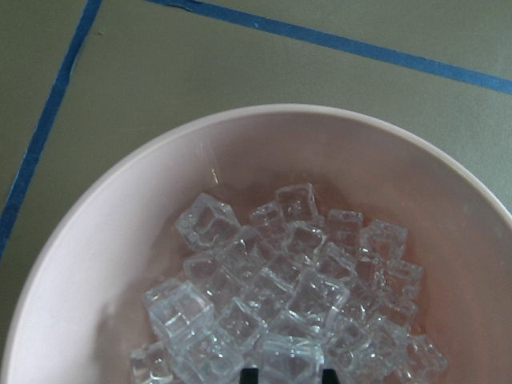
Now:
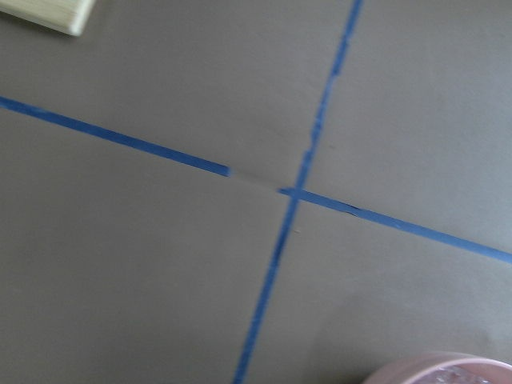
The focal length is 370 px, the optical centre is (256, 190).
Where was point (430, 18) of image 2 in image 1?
out of view
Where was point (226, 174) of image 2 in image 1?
out of view
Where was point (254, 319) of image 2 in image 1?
[28, 155]
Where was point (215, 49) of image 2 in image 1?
out of view
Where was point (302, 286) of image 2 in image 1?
[105, 107]
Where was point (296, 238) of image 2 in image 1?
[99, 43]
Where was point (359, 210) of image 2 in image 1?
[197, 3]
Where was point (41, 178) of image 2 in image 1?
out of view
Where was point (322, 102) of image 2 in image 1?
out of view
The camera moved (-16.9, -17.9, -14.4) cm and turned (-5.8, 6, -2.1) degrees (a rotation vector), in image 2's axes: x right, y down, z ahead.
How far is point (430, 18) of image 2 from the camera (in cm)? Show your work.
In image 1: out of view, so can't triangulate
Depth by eye ~ 41.0 cm
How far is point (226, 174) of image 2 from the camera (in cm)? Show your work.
In image 1: out of view, so can't triangulate
Depth by eye ~ 37.0 cm
